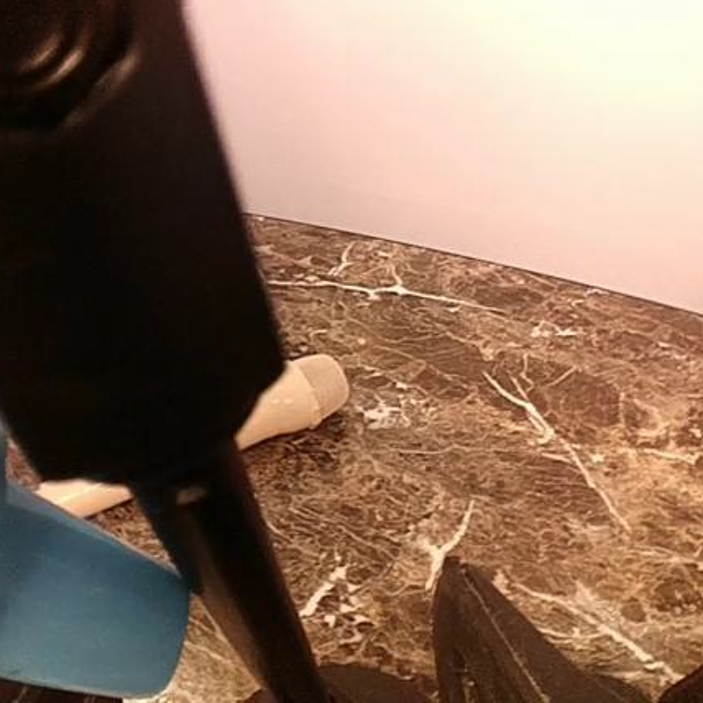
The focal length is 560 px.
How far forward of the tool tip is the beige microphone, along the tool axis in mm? That'd be 241 mm.
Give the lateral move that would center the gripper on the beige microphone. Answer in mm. Probably 19 mm right.
